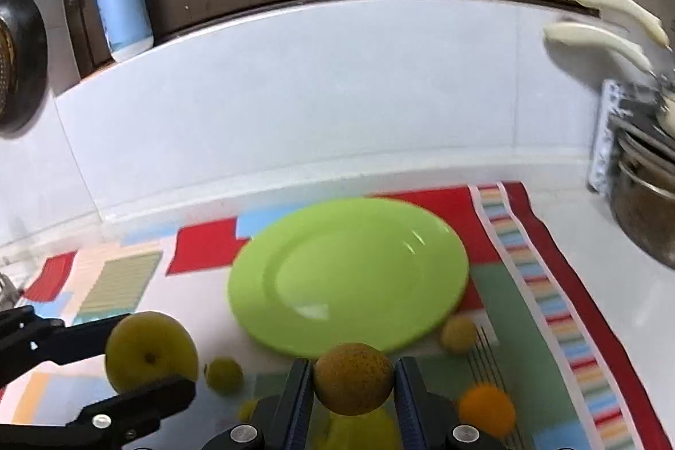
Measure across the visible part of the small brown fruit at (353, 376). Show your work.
Actual size ~ 2.5 cm
Edges: (353, 342), (353, 416)
Size in pixels = 416 - 342 = 74 px
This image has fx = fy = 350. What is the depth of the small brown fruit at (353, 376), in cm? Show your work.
Distance = focal length * actual size / size in pixels = 350 * 2.5 / 74 = 11.8 cm
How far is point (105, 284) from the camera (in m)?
0.372
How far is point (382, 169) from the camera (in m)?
0.405
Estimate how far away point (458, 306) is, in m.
0.286
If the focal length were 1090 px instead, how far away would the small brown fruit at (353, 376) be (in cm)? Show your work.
Distance = focal length * actual size / size in pixels = 1090 * 2.5 / 74 = 36.8 cm
